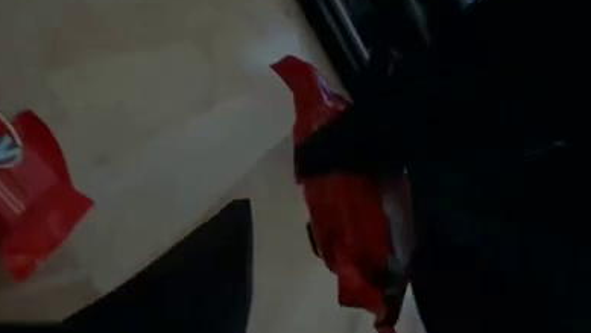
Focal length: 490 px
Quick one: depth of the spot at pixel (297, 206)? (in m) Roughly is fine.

0.35 m

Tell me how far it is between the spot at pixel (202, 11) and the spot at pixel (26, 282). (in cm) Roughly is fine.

23 cm

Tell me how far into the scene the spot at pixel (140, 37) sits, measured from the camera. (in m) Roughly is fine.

0.27 m

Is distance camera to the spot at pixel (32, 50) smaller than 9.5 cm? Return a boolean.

False

